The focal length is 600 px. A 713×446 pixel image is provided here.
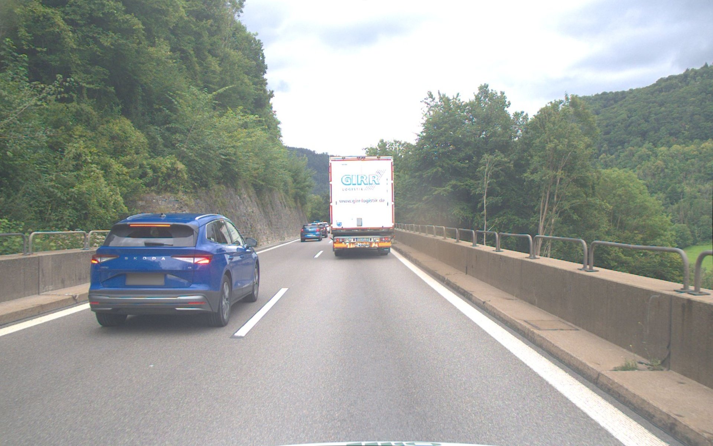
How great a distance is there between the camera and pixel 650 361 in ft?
19.6

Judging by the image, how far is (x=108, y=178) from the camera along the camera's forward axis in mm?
22497

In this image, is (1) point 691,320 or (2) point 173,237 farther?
(2) point 173,237

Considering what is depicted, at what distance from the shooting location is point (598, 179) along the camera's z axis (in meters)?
73.7

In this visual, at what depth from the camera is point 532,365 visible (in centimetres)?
635

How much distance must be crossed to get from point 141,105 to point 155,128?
132 inches

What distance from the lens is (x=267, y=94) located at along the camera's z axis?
73.7 m

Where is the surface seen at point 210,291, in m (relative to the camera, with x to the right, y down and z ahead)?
(-1.94, 0.88, 7.65)

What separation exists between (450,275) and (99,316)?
32.4ft

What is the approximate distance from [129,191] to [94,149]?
194cm

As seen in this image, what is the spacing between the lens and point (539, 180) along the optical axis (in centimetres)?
7465

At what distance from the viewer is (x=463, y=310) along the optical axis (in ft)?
33.6

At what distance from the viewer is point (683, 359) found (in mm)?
5585

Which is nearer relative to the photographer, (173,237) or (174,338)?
(173,237)

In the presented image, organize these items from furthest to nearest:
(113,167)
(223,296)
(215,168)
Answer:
(215,168), (113,167), (223,296)

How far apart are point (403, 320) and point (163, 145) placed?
63.3ft

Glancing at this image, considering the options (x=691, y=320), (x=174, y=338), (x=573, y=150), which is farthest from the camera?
(x=573, y=150)

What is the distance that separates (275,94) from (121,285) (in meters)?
67.5

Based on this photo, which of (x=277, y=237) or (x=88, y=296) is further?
(x=277, y=237)

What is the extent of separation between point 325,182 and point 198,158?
22.3 ft

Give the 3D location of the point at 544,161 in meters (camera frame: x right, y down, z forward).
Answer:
(21.11, -6.32, 69.32)

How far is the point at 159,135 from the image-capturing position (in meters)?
25.9

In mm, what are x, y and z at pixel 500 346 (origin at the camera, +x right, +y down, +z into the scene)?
(1687, 1486, 7338)
